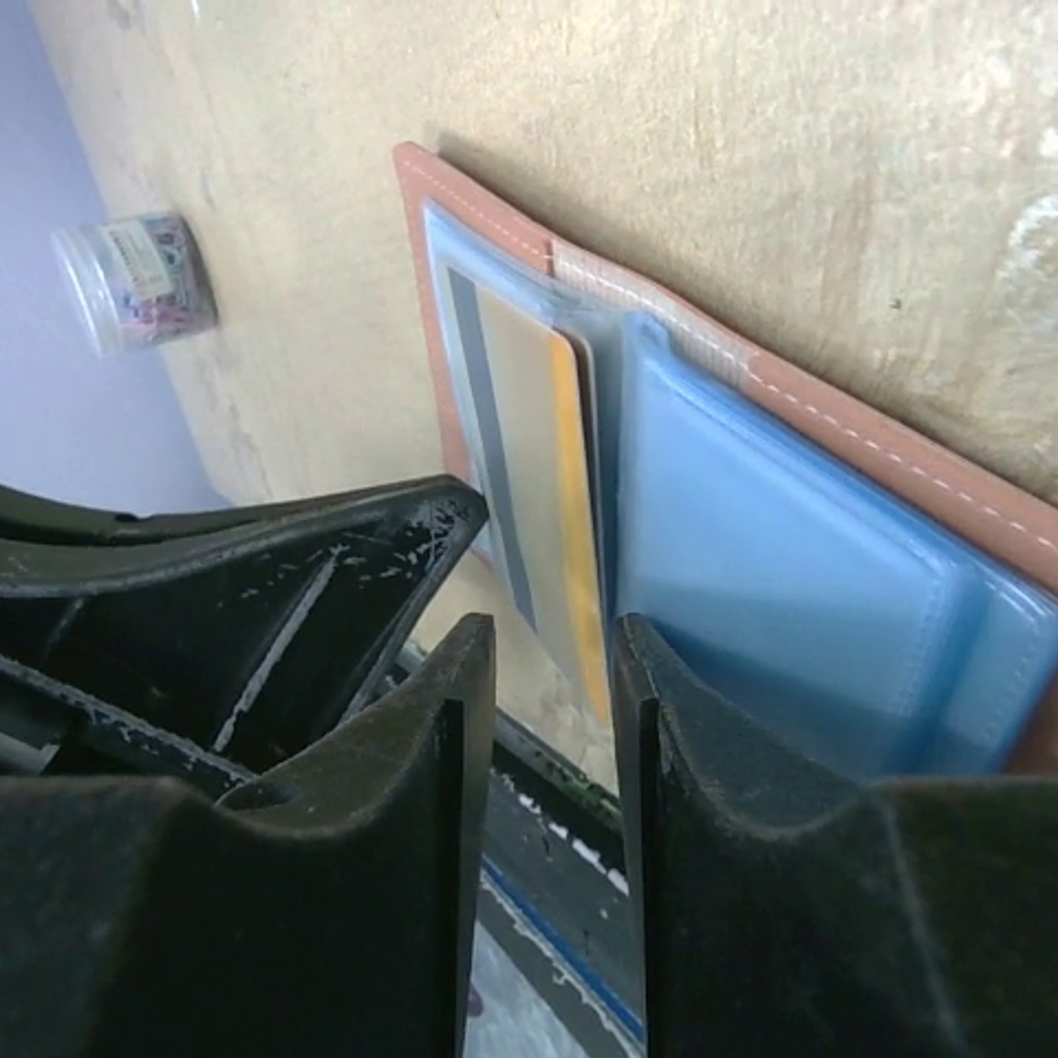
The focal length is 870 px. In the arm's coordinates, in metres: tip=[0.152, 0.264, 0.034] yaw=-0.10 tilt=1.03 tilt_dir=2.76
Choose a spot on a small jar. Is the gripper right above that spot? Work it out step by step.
Small jar: pixel (135, 270)
Spot straight below the gripper: (621, 602)
Error right in the picture ≈ -0.330 m
Error up in the picture ≈ -0.034 m, after correcting for the viewing angle (in raw pixels, the point is above the landing spot)
Picture right, in the arm's axes = (cos(yaw), sin(yaw)) = (cos(-0.10), sin(-0.10)) = (0.995, -0.100)
Picture up, in the arm's axes = (-sin(yaw), cos(yaw)) = (0.100, 0.995)
Move = error right * picture right + error up * picture up = -0.330 * (0.995, -0.100) + (-0.034) * (0.100, 0.995) = (-0.332, -0.001) m
New position = tip + move = (0.152, 0.264) + (-0.332, -0.001) = (-0.180, 0.263) m
Distance to move = sqrt((-0.332)^2 + (-0.001)^2) = 0.332 m
Lined up (within 0.02 m)? 0.332 >= 0.02, so no
